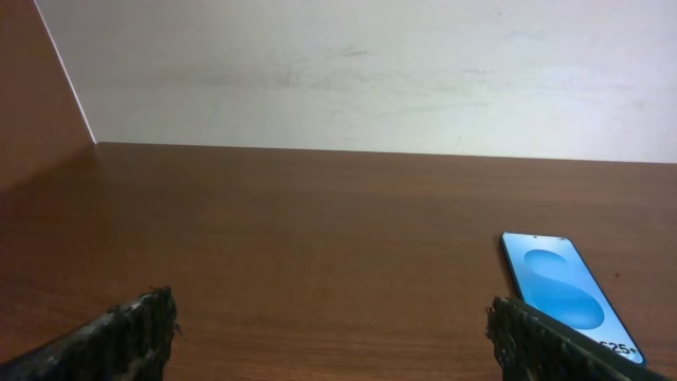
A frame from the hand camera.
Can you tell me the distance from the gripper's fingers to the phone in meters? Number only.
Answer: 0.31
